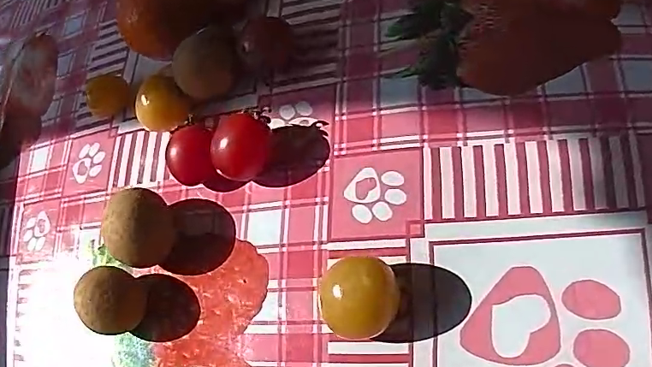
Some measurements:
Q: If a spotlight sweeping sideways lit the round brown fruit at (138, 222) first and then the yellow cherry tomato at (357, 292), which way was it moving, right or left?
A: Right.
Q: With pixel columns counted from the left edge, is the centre column minus the round brown fruit at (138, 222)'s column negative or positive?
A: Positive.
Q: If y grows downward from the top of the photo, does the yellow cherry tomato at (357, 292) have a smaller y than the round brown fruit at (138, 222)?
A: No.
Q: From the viewpoint of someone facing the lens, which side is the yellow cherry tomato at (357, 292) on when compared to the yellow fruit at (109, 91), left or right?
A: Left.
Q: If you pan a magnifier upward starting at the photo's bottom edge, which of the round brown fruit at (138, 222) or the yellow cherry tomato at (357, 292) does it pass over first?
A: The yellow cherry tomato.
